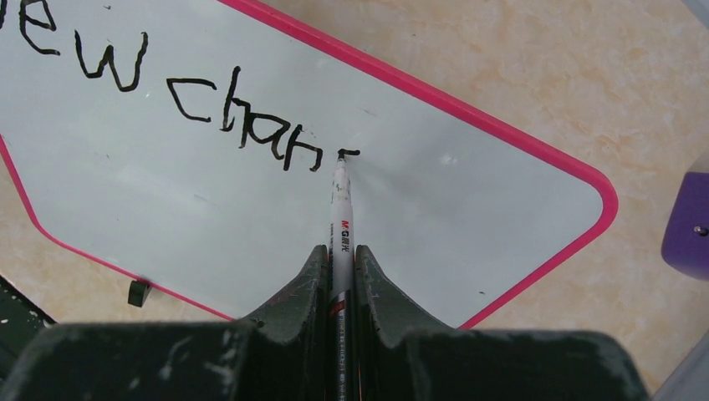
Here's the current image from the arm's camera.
(1) Which is closer: point [496, 264], point [689, 241]?
(A) point [689, 241]
(B) point [496, 264]
Solution: B
(2) camera to point [20, 47] distance pls
(A) 7 in
(B) 16 in
Solution: A
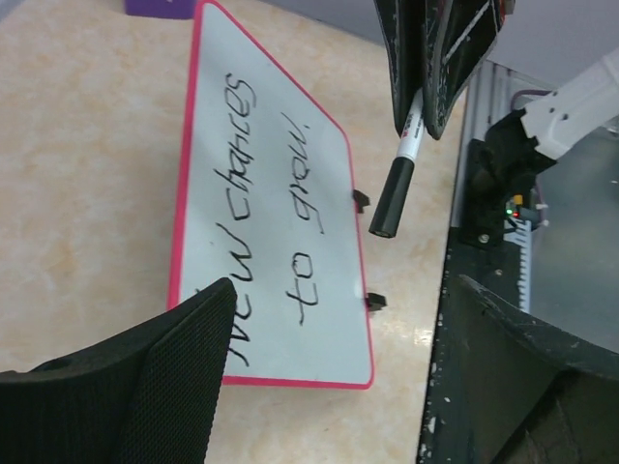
(3) Which is closer: point [533, 99], point [161, 263]?
(A) point [161, 263]
(B) point [533, 99]
Solution: A
(4) camera to point [560, 341] distance pls
(A) 5 in
(B) 2 in
(C) 3 in
Solution: C
